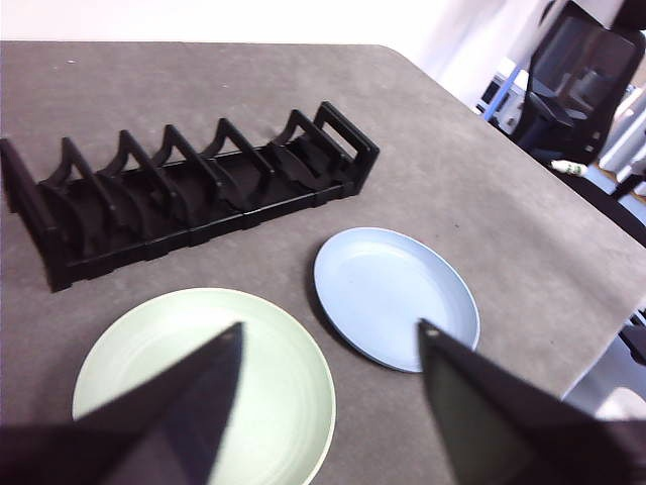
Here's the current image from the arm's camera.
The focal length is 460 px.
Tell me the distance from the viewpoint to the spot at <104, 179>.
47.4cm
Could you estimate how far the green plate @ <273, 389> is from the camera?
40.3cm
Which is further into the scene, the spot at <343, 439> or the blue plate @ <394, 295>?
the blue plate @ <394, 295>
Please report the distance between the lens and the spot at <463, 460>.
10.1cm
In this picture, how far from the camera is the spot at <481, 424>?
9.1cm
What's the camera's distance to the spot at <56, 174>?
44.0cm
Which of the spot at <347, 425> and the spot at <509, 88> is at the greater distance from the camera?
the spot at <509, 88>
